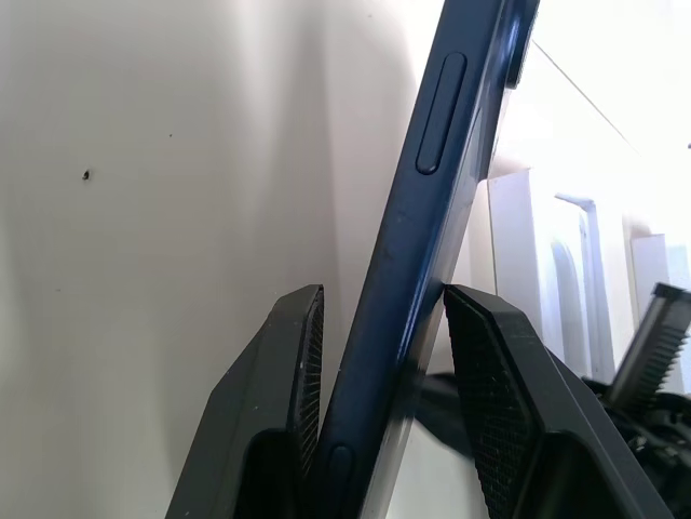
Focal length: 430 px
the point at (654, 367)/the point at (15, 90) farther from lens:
The point at (654, 367).
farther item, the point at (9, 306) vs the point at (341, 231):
The point at (341, 231).
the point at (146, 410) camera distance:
9 cm.
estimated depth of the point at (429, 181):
8 cm.
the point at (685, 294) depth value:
14 cm.
